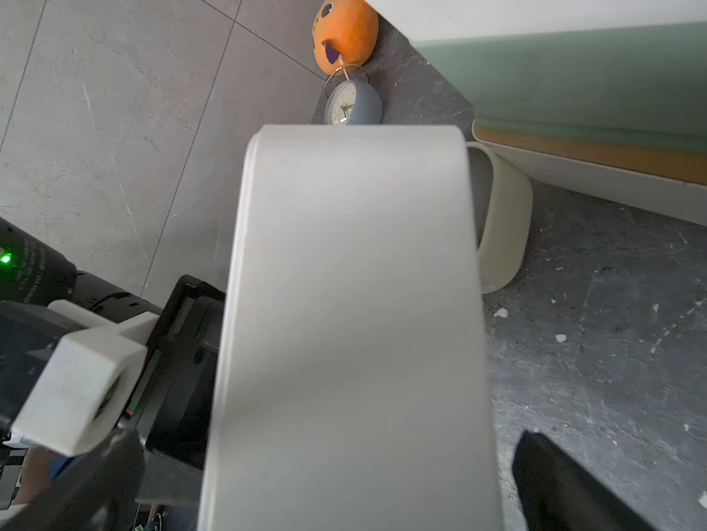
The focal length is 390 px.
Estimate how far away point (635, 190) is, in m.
0.244
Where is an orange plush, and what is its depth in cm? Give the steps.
Position in the image: (348, 23)
Edges: (316, 13), (369, 56)
Size in the image = √((369 - 316)² + (56 - 13)²) = 68 px
Actual size ≈ 9.8 cm
Depth = focal length · actual size / size in the image = 390 · 9.8 / 68 = 56.2 cm
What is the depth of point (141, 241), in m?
0.695
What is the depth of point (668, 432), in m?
0.245
